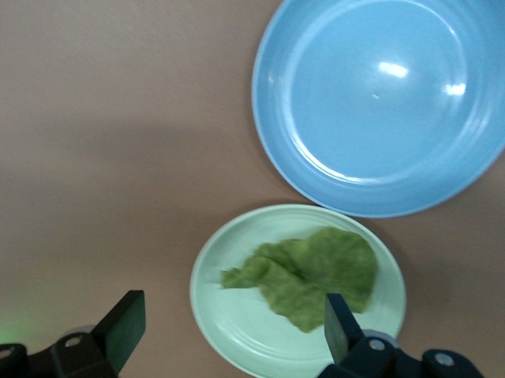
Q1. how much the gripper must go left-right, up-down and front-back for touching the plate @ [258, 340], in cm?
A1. 1.4 cm right, 10.6 cm down, 14.5 cm forward

